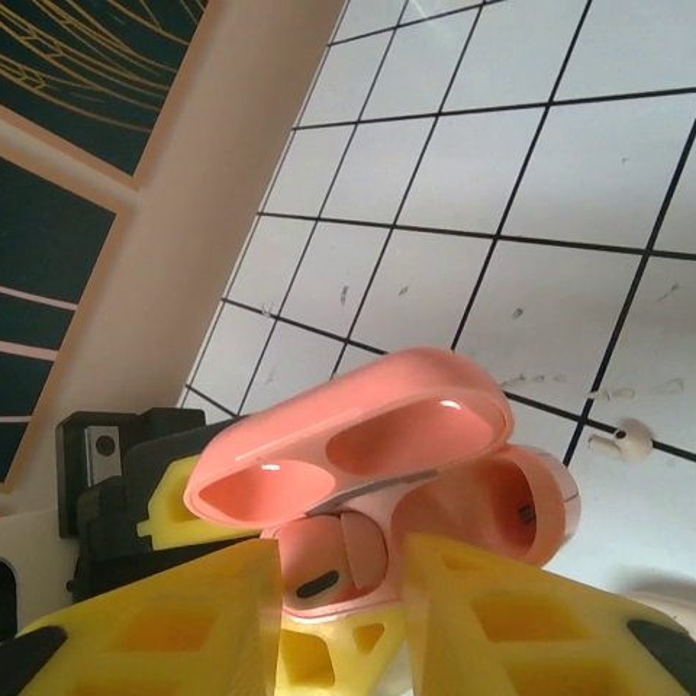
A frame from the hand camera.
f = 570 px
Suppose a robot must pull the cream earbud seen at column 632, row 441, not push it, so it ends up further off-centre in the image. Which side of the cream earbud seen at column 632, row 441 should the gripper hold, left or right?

right

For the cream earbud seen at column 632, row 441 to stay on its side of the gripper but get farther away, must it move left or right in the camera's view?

right

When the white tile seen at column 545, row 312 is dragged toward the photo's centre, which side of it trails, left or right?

right

